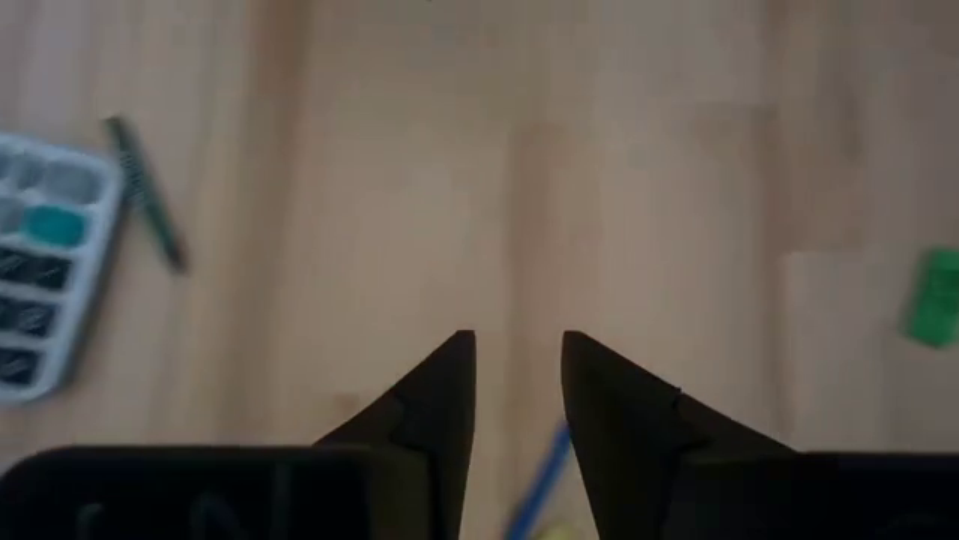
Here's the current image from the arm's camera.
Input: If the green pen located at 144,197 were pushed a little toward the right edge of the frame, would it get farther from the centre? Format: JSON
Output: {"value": "no"}
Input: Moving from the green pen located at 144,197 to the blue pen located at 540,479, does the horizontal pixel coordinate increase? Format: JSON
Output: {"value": "yes"}
